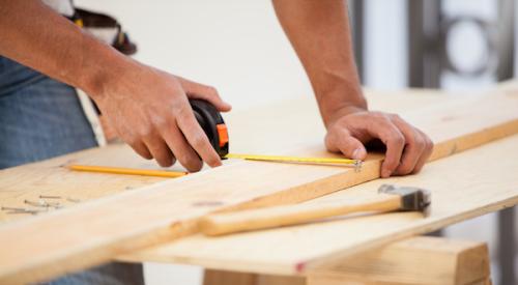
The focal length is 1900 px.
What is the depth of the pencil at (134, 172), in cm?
222.2
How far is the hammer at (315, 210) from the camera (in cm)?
194.5
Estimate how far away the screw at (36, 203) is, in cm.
207.6
